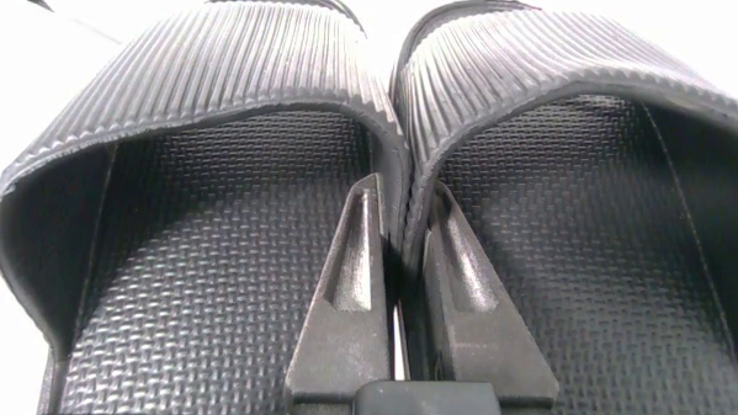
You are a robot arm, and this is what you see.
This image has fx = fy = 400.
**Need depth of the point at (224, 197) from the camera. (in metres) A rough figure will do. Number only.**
0.16

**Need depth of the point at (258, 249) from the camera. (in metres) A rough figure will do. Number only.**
0.15

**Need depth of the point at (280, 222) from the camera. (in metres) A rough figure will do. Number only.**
0.16

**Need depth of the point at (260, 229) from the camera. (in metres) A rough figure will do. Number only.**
0.16

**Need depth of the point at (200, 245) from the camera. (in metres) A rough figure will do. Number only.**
0.15

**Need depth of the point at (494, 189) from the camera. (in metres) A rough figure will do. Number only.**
0.17

